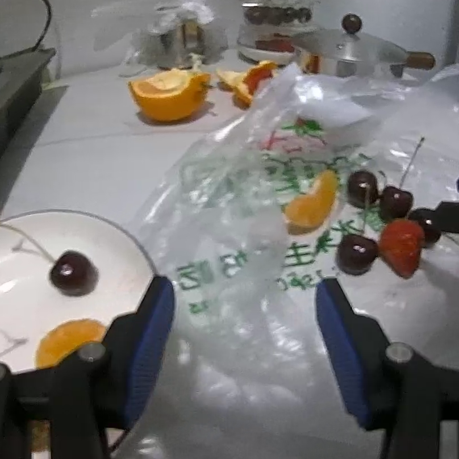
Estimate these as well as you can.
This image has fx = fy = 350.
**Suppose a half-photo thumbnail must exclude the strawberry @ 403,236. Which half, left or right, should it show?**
left

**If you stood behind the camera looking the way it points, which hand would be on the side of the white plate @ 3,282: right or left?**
left

